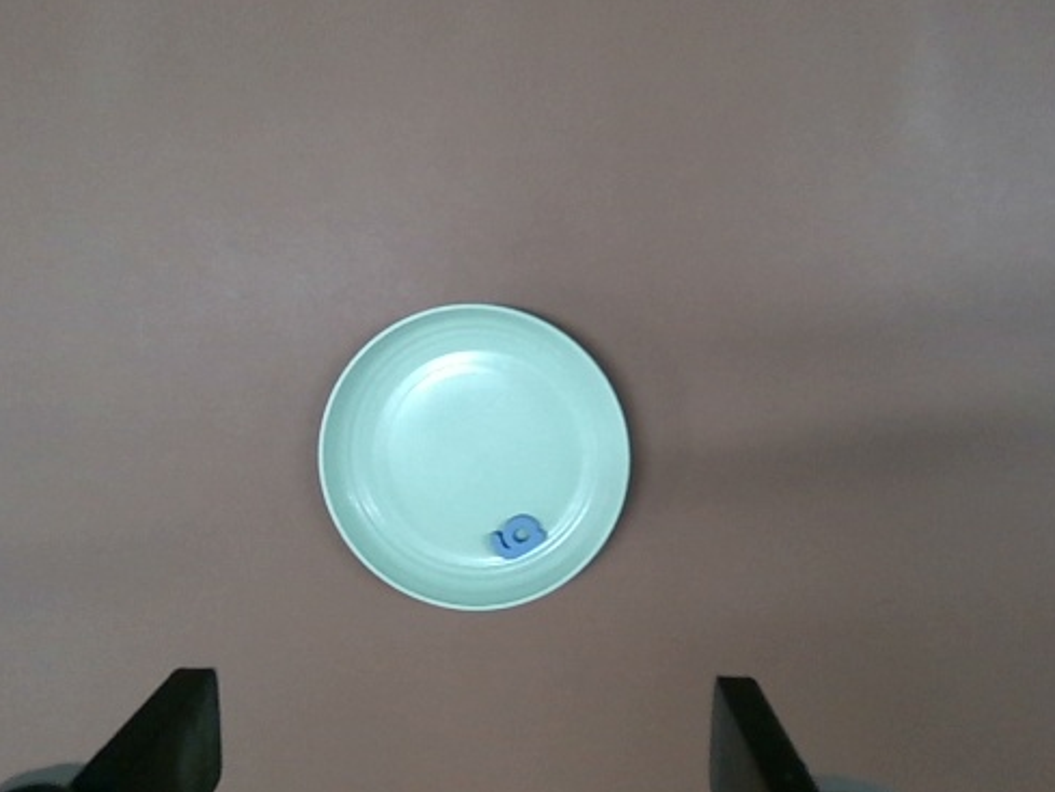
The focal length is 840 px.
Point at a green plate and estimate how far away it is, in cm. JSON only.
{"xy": [473, 447], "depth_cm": 55.6}
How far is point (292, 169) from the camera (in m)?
0.545
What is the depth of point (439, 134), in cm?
53.7
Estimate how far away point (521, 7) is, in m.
0.525
